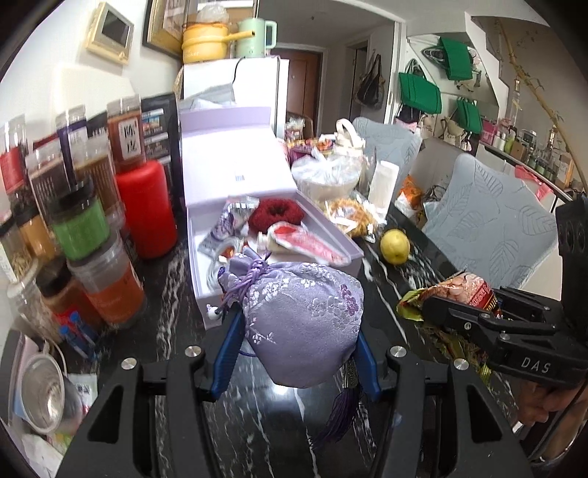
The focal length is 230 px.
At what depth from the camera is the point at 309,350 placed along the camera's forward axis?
85mm

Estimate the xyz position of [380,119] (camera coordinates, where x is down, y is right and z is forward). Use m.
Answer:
(-1.213, 0.830, 1.754)

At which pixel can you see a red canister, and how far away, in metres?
(145,209), 0.288 metres

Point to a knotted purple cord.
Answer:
[253, 272]

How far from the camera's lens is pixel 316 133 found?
3.576m

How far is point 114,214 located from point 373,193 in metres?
0.493

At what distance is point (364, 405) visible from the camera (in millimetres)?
186

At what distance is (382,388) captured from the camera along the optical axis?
0.061 m

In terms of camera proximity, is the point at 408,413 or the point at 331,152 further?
the point at 331,152

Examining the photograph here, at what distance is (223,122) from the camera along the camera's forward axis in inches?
18.27

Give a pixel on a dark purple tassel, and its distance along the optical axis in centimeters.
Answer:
[340,415], 9.1 centimeters

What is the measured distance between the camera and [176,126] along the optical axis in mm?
362

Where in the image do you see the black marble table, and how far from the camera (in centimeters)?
(389, 290), 32.1 centimeters

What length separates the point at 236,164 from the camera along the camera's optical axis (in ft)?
1.423

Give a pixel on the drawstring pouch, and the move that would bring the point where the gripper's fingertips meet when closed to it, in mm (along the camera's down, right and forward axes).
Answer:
[303,327], offset (-3, 5, -43)

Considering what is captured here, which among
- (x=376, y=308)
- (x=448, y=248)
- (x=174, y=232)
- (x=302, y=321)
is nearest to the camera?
(x=302, y=321)

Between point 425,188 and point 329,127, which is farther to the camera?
point 329,127

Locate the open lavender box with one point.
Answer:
[205, 294]

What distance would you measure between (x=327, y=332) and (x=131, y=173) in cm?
33.9

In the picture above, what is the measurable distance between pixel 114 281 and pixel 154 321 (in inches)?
3.10

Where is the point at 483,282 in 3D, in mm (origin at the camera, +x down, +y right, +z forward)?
(24, 137, 118)

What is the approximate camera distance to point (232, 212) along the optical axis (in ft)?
1.183

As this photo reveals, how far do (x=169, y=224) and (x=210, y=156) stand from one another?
0.176 meters
